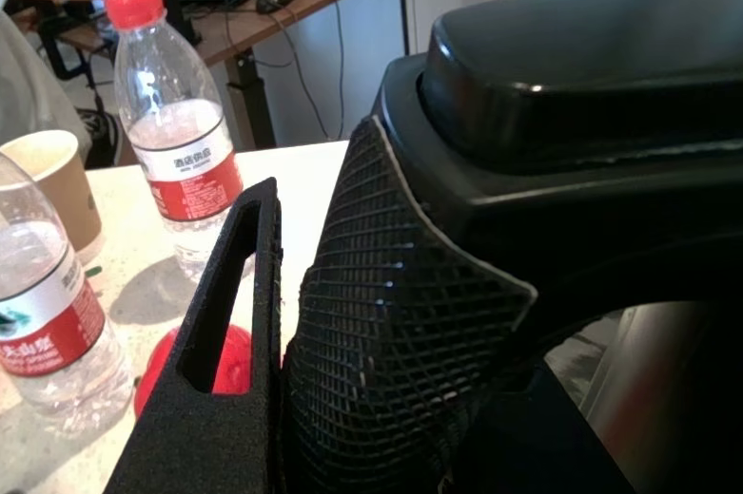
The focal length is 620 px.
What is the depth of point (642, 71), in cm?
5.0
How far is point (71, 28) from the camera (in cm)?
119.8
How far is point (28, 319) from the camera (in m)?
0.310
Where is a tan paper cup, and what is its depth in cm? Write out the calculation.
Pixel: (44, 152)
Edge pixels: (30, 134), (101, 228)
Apparent size = √((101 - 30)² + (228 - 134)²) = 118 px
True size ≈ 9.3 cm
Distance = focal length · true size / apparent size = 620 · 9.3 / 118 = 48.9 cm
